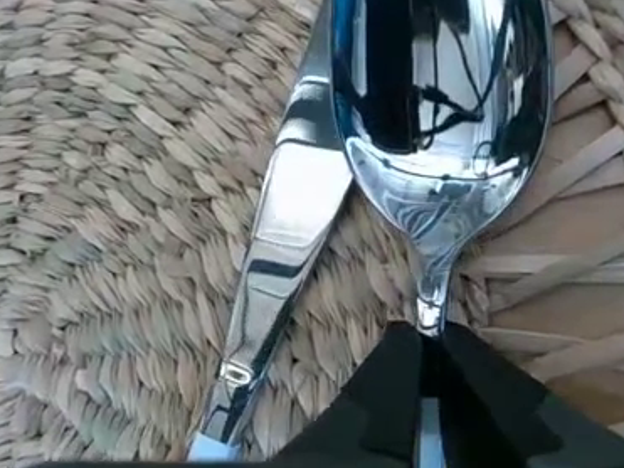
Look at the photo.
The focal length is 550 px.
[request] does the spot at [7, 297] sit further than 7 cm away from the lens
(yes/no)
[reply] yes
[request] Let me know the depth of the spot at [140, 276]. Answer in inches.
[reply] 5.4 in
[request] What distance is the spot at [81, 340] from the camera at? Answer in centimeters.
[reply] 14.6 cm
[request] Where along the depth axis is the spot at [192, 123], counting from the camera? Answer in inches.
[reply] 5.1 in
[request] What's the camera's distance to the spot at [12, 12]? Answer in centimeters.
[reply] 15.1 cm
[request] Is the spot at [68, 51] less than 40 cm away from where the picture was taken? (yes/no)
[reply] yes
